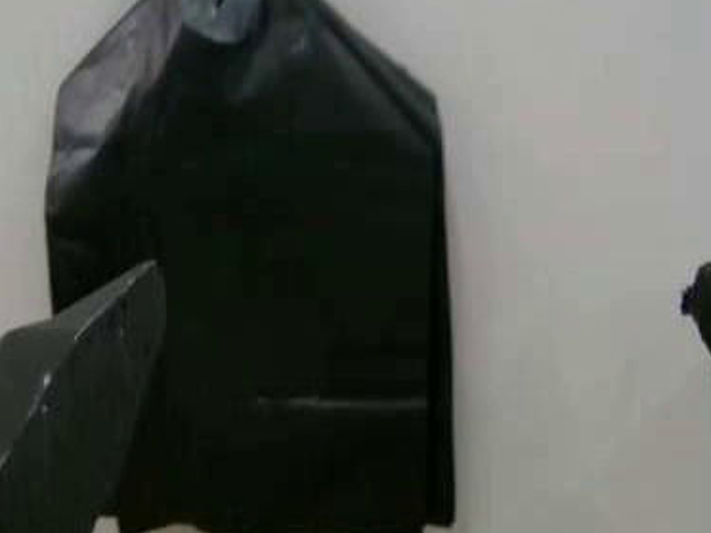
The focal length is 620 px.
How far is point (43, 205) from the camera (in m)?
0.541
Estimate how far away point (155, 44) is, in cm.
45.5
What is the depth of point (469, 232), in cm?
51.3
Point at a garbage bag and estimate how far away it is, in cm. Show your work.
Pixel: (243, 144)
Edge pixels: (47, 203), (442, 184)
Span in the image = √((442 − 47)² + (203 − 184)²) = 395 px
Physical span ≈ 31.1 cm
Distance from the camera = focal length × physical span ÷ span in the image = 620 × 31.1 ÷ 395 = 48.8 cm
